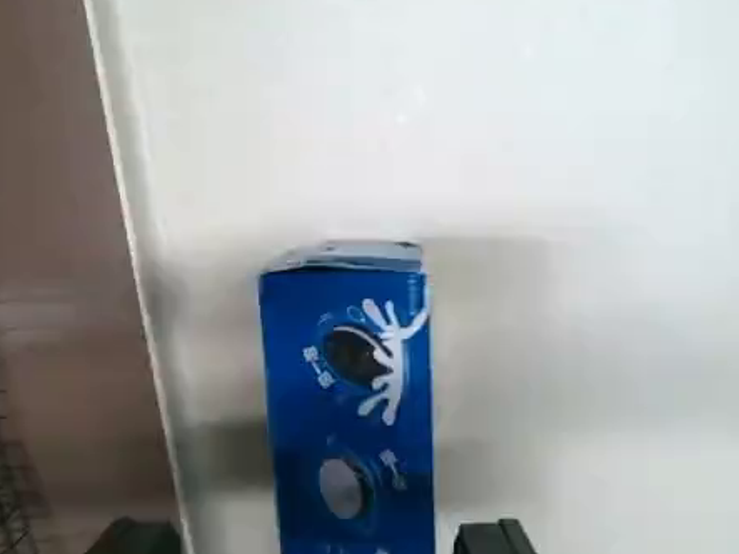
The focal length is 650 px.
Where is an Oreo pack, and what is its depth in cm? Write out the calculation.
Pixel: (352, 493)
Edge pixels: (276, 486), (432, 482)
Apparent span = √((432 − 276)² + (486 − 482)²) = 156 px
Actual span ≈ 5.1 cm
Distance from the camera = focal length × actual span ÷ apparent span = 650 × 5.1 ÷ 156 = 21.2 cm
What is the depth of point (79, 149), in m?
0.259
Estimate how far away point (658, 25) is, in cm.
22.4
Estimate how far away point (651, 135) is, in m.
0.233
